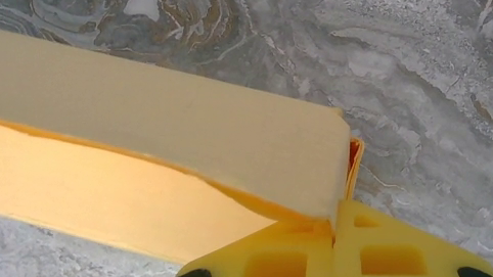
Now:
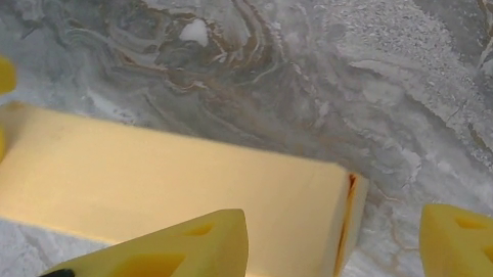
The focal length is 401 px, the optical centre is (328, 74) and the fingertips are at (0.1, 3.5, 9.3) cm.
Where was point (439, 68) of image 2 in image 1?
[434, 33]
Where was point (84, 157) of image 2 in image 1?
out of view
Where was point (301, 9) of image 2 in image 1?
out of view
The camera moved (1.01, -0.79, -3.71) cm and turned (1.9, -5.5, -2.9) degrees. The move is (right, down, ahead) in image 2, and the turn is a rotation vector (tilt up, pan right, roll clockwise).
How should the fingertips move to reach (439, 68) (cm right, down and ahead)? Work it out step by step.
Same point in image 1: (434, 33)
Lens distortion: small
Without the rotation = (434, 33) rotated by (-1.9, 5.5, 2.9) degrees = (478, 52)
Shift in x = 478 - 439 = 39 px
Pixels from centre = 478 - 328 = 150 px
Depth = (focal length * move right - pixels from centre * move ahead) / shift = (401 * 1.01 - 150 * (-3.71)) / 39 = (405.01 - (-556.5)) / 39 = 961.51 / 39 = 24.7 cm
Right of the camera = (x - centre x) * depth / focal length = (439 - 328) * 24.7 / 401 = 6.8 cm
Down from the camera = (y - centre y) * depth / focal length = (68 - 74) * 24.7 / 401 = -0.4 cm
Offset = (right, down, depth) - fingertips = (6.8, -0.4, 24.7) - (0.1, 3.5, 9.3) = (6.7, -3.9, 15.4) cm
Between the fingers? no
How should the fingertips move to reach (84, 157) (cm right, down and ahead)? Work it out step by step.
Same point in image 1: out of view, so can't triangulate
Depth ~ 14.8 cm
Right of the camera = (x - centre x) * depth / focal length = (84 - 328) * 14.8 / 401 = -9.0 cm
Down from the camera = (y - centre y) * depth / focal length = (157 - 74) * 14.8 / 401 = 3.1 cm
Offset = (right, down, depth) - fingertips = (-9.0, 3.1, 14.8) - (0.1, 3.5, 9.3) = (-9.1, -0.4, 5.5) cm
Between the fingers? no
